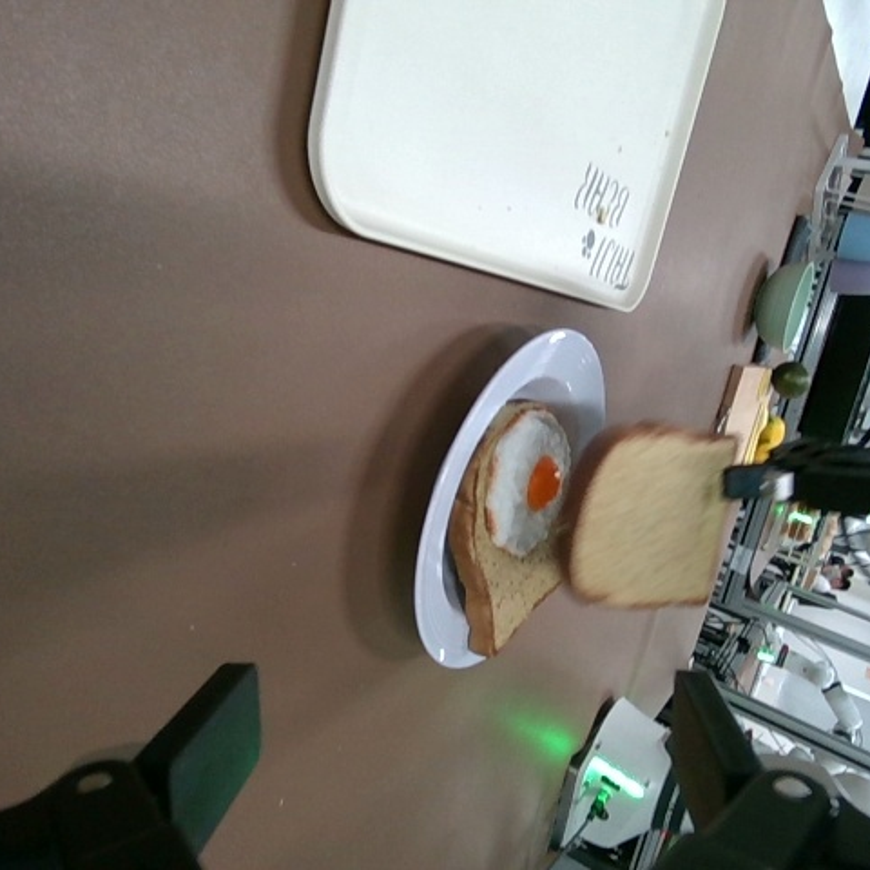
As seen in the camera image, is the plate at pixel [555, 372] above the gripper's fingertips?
Yes.
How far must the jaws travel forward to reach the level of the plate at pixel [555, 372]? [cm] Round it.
~28 centimeters.
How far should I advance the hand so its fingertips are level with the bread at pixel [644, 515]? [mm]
~326 millimeters.
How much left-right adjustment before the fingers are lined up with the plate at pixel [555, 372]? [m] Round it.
Right by 0.04 meters.
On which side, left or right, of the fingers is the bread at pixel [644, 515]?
Right.
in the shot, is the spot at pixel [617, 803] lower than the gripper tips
Yes.
